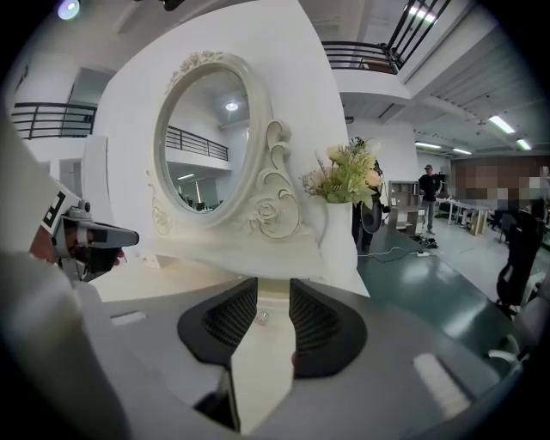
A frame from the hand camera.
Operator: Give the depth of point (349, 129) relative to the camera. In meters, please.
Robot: roughly 2.488m
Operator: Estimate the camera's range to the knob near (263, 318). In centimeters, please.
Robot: roughly 21.1cm
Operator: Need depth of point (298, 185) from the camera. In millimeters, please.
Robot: roughly 346mm
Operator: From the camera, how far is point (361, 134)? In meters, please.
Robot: roughly 2.440m
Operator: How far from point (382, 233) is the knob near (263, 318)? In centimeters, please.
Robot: roughly 364.2cm
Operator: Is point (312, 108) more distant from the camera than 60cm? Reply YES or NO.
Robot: NO
